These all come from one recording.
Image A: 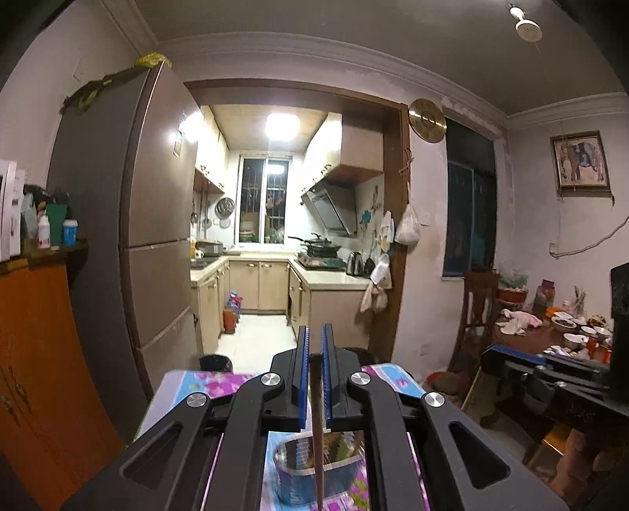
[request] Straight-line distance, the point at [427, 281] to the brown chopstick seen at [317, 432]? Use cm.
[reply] 169 centimeters
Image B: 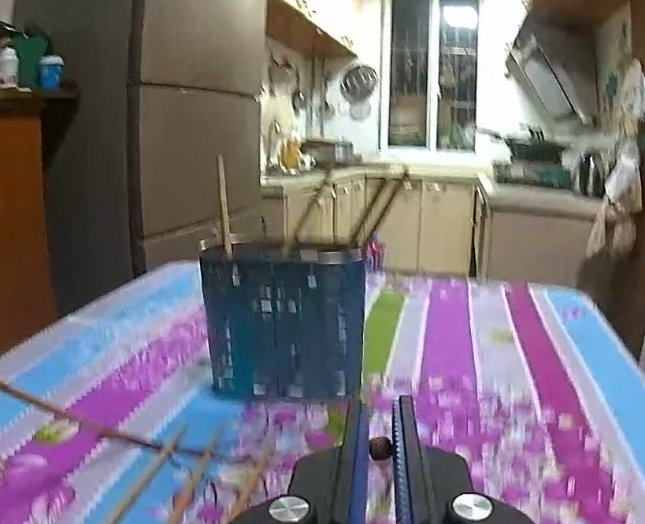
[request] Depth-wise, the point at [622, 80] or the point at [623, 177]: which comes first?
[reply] The point at [623, 177]
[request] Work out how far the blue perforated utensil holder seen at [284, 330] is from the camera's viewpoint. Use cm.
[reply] 42 centimeters
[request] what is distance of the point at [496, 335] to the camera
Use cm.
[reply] 58 centimeters
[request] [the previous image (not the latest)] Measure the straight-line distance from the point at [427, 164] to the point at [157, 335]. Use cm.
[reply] 187 centimeters
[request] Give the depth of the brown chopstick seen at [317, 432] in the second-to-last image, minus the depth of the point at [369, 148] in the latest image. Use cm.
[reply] -357 centimeters
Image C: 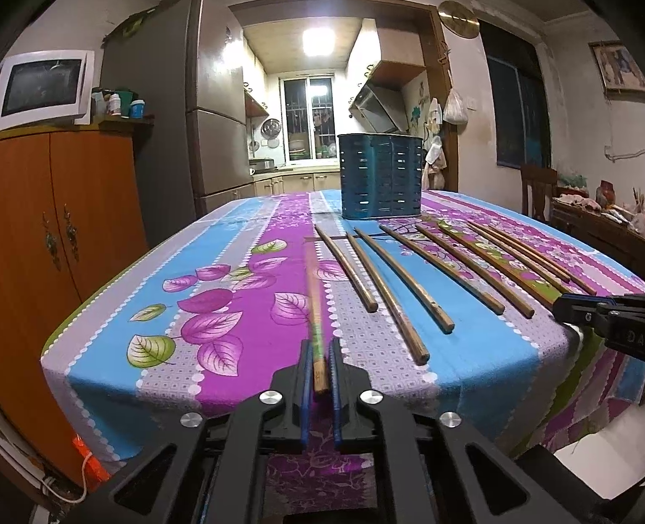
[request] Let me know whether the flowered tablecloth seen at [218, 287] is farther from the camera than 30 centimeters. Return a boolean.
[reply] False
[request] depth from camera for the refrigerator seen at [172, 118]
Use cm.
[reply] 77 centimeters
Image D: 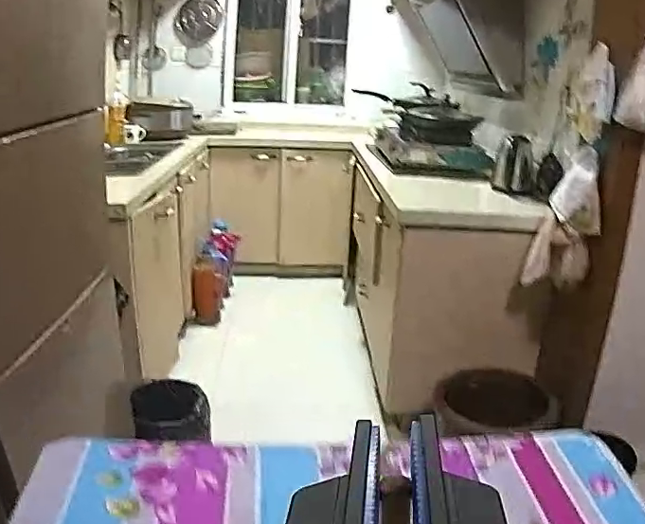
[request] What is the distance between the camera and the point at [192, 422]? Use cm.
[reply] 160 centimeters
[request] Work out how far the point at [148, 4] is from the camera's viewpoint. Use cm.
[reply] 315 centimeters
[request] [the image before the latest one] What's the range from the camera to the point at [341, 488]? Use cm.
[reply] 11 centimeters
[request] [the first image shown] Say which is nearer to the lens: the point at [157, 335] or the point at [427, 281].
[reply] The point at [157, 335]
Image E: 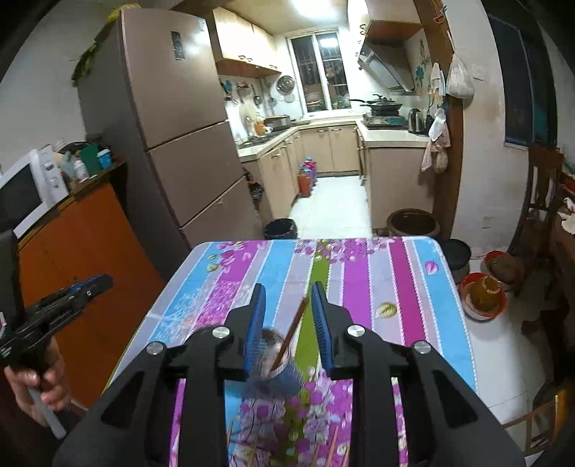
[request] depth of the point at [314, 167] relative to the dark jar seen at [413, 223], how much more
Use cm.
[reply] 138 centimeters
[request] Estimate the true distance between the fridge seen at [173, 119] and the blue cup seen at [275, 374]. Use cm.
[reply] 94 centimeters
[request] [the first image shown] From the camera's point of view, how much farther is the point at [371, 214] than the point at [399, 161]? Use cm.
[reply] 53 centimeters
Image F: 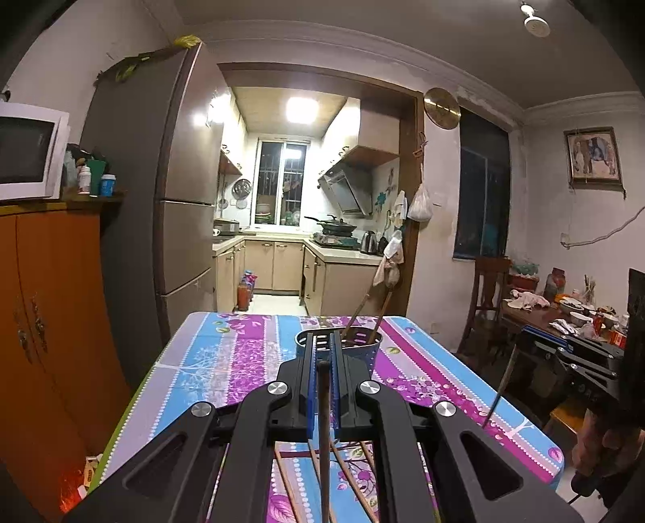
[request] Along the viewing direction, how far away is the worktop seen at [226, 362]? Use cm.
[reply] 52 centimeters
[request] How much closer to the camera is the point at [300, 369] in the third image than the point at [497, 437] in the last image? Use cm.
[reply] 20 centimeters
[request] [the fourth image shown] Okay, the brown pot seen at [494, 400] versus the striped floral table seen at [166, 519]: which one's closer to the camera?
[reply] The striped floral table
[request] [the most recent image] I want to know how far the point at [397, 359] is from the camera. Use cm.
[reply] 61 centimeters
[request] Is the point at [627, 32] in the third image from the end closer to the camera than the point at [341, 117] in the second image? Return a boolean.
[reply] True
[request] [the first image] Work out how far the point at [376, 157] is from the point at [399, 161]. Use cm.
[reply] 25 centimeters
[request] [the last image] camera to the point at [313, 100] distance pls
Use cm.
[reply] 213 centimeters
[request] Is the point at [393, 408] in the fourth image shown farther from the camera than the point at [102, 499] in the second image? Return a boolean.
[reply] True
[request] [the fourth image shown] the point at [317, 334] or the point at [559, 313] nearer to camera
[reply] The point at [559, 313]
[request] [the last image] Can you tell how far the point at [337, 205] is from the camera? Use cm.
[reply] 344 centimeters
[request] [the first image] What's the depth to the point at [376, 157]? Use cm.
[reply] 168 centimeters
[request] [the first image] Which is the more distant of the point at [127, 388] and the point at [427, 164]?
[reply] The point at [427, 164]
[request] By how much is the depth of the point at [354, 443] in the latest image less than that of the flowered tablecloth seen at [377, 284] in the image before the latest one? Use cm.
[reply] 13 centimeters
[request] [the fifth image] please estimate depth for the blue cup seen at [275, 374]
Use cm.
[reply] 22 centimeters
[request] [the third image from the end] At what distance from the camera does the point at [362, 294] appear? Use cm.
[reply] 261 centimeters
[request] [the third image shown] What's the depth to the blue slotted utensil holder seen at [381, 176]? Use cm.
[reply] 39 centimeters
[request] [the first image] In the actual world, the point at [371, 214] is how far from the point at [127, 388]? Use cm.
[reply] 206 centimeters
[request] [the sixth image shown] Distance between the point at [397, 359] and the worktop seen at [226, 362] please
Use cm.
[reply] 43 centimeters
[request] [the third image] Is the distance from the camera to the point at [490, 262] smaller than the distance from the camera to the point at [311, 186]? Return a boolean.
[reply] True
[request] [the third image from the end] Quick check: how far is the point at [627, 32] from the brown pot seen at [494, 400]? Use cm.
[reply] 119 centimeters
